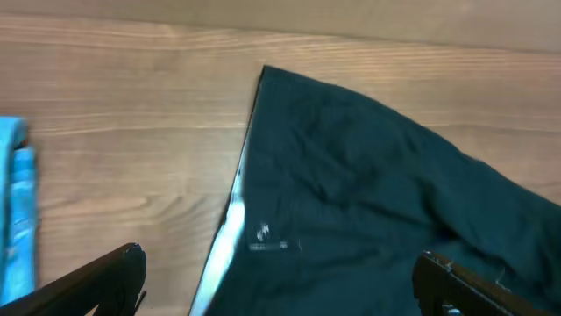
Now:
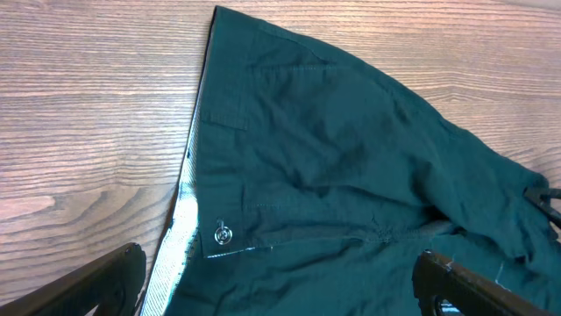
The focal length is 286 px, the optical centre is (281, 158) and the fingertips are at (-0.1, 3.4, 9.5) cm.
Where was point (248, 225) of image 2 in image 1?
[282, 228]
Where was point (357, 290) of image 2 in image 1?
[373, 292]
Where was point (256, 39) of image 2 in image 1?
[292, 88]
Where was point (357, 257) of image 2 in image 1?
[373, 264]
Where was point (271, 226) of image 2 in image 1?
[300, 230]
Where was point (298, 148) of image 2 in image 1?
[323, 170]
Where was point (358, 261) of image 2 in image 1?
[374, 267]
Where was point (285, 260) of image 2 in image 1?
[311, 259]
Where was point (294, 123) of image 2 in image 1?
[322, 151]
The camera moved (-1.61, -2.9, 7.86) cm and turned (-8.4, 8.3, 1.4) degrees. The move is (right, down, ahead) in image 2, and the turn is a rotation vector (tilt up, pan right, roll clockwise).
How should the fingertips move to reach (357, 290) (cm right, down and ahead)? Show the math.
Match in image 1: (373, 292)
Lens distortion: small
With the camera's turn undone = (373, 292) rotated by (8.4, -8.3, -1.4) degrees = (328, 239)
Disparity in y = 239 - 290 = -51 px
Pixels from centre = 239 - 158 = 81 px
Depth = (focal length * move down - pixels from centre * move ahead) / disparity = (286 * (-2.9) - 81 * 7.86) / (-51) = (-829.4 - 636.66) / (-51) = -1466.06 / (-51) = 28.7 cm
Right of the camera = (x - centre x) * depth / focal length = (357 - 281) * 28.7 / 286 = 7.6 cm
Down from the camera = (y - centre y) * depth / focal length = (290 - 158) * 28.7 / 286 = 13.2 cm
Offset = (right, down, depth) - fingertips = (7.6, 13.2, 28.7) - (-0.1, 3.4, 9.5) = (7.7, 9.8, 19.2) cm
If I closed now, would that point be between the fingertips? no
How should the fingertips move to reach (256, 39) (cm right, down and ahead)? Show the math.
Match in image 1: (292, 88)
Lens distortion: small
With the camera's turn undone = (292, 88) rotated by (8.4, -8.3, -1.4) degrees = (248, 41)
Disparity in x = 248 - 256 = -8 px, too small to triangulate
Depth ≈ 29.8 cm
Right of the camera = (x - centre x) * depth / focal length = (256 - 281) * 29.8 / 286 = -2.6 cm
Down from the camera = (y - centre y) * depth / focal length = (39 - 158) * 29.8 / 286 = -12.4 cm
Offset = (right, down, depth) - fingertips = (-2.6, -12.4, 29.8) - (-0.1, 3.4, 9.5) = (-2.5, -15.8, 20.3) cm
If I closed now, would that point be between the fingertips? no
